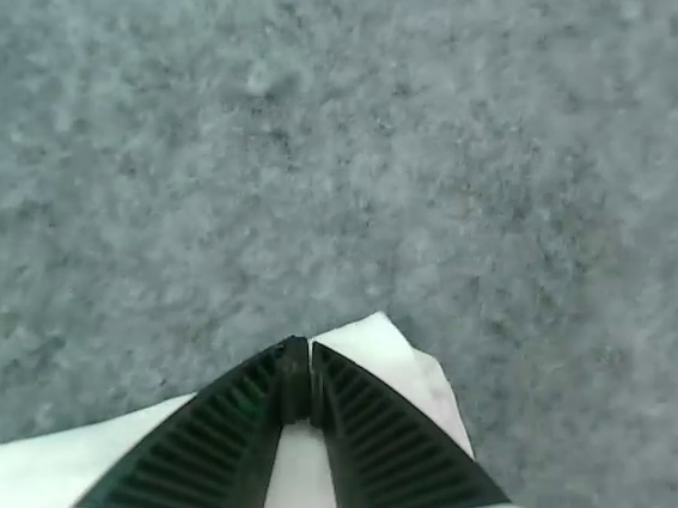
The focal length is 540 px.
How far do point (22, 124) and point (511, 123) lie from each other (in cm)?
12.2

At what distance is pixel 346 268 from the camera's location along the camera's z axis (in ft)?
0.466

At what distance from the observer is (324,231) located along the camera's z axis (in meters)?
0.140

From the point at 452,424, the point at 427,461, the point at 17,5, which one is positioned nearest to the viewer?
the point at 427,461

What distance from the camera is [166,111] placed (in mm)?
131

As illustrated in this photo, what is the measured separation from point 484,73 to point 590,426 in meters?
0.107

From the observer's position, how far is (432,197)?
14.5 cm

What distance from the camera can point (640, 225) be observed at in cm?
15.8

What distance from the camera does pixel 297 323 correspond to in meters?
0.140

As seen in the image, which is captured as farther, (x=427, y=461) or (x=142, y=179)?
(x=142, y=179)

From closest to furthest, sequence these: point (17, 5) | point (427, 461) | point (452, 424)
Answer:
point (427, 461) < point (17, 5) < point (452, 424)

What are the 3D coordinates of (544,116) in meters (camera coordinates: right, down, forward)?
(0.057, -0.038, 0.150)

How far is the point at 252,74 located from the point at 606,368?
13.0 centimetres

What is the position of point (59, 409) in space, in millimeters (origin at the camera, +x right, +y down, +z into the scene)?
(-67, 38, 131)

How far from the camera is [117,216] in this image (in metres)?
0.131

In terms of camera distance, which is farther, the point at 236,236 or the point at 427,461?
the point at 236,236

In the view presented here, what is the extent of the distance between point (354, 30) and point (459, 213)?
55 mm

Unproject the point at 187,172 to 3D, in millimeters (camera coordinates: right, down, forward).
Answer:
(-37, -20, 133)

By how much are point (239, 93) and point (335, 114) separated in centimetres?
2.4

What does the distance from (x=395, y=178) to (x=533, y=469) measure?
9.4 centimetres

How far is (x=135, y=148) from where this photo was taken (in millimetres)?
131

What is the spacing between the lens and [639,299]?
0.159m

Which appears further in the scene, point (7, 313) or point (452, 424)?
point (452, 424)
